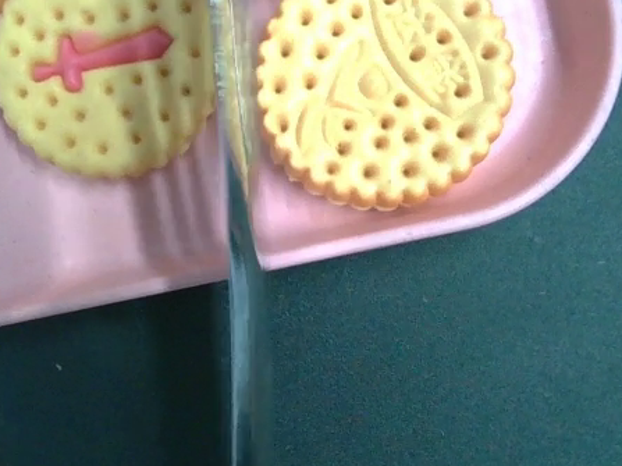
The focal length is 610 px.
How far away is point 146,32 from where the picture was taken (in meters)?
0.12

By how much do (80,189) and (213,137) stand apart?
3.1 cm

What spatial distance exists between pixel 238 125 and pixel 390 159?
0.03m

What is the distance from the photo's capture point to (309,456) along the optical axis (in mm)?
128

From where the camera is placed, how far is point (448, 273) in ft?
0.42

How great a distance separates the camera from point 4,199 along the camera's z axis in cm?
12.4

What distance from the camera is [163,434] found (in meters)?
0.13

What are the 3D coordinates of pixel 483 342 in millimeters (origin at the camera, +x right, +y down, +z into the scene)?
(35, 23, 128)

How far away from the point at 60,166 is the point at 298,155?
4.9cm

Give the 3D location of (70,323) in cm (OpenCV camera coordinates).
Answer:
(-5.3, 2.0, 12.8)

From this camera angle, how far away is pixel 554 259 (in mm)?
127

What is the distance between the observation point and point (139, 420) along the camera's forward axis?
5.03 inches

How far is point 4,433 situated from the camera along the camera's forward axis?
12.8 centimetres

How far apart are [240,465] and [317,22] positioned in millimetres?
90

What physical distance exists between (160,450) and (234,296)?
0.04 metres

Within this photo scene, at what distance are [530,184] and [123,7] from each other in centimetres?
8.5

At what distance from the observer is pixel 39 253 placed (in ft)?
0.41

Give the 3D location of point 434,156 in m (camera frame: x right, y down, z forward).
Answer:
(0.023, -0.014, 0.118)
